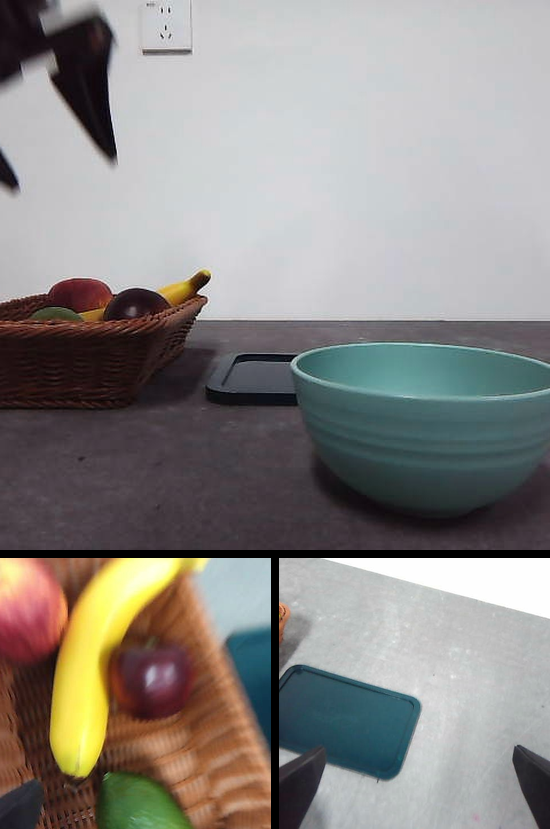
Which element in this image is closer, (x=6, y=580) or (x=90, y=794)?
(x=6, y=580)

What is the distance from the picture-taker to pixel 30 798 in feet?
0.385

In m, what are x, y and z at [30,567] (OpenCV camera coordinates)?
(-0.073, -0.088, 0.270)

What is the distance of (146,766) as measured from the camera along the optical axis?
0.972ft

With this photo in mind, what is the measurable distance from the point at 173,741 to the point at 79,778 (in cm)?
8.4

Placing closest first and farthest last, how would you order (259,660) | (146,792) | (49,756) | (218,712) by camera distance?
(146,792) < (218,712) < (49,756) < (259,660)

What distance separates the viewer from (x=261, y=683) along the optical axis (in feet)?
1.096

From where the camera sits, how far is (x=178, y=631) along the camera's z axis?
299mm

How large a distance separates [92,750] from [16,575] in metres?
0.131

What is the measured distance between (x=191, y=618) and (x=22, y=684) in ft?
0.480

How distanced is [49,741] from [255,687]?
0.616 ft

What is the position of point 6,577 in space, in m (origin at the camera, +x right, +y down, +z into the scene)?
(-0.086, -0.078, 0.261)

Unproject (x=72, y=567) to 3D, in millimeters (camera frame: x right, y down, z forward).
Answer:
(-50, -102, 307)

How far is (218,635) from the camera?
1.148 feet

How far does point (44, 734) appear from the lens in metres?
0.298

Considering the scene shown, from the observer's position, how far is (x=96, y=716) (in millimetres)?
275

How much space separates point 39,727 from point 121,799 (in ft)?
0.316

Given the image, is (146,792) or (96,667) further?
(96,667)

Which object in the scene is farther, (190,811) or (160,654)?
(190,811)

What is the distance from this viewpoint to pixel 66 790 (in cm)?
28.6

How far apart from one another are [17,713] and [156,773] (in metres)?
0.121

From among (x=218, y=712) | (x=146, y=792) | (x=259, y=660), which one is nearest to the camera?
(x=146, y=792)

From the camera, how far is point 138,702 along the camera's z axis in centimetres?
26.6
